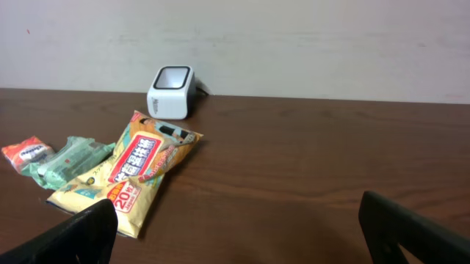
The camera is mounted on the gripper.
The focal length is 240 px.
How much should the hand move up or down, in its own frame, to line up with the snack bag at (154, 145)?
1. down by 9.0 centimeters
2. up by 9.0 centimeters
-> 1
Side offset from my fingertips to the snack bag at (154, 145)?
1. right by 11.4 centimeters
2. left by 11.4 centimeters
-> 2
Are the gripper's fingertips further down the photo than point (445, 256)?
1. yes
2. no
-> 2
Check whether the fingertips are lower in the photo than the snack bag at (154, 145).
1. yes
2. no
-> 1
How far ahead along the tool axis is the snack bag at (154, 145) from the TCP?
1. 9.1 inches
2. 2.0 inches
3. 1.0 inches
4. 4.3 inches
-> 1
